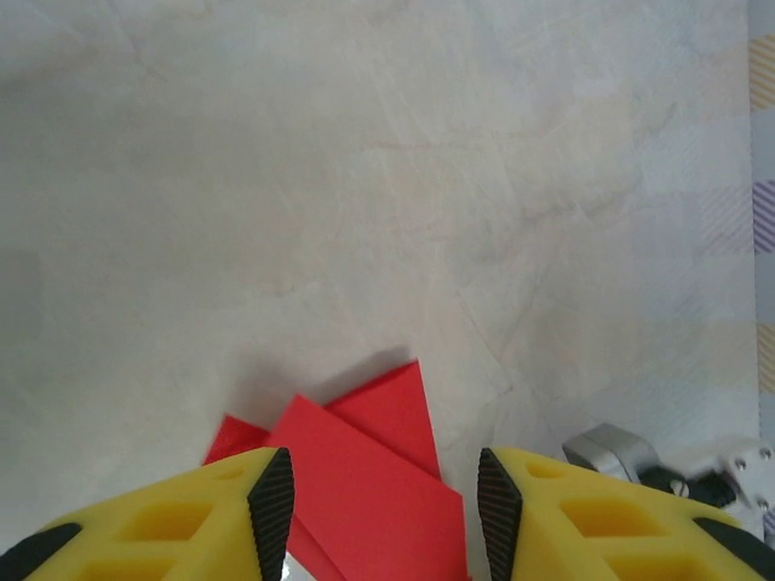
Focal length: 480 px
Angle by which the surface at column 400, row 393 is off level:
5 degrees
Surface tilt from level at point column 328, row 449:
1 degree
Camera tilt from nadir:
41 degrees
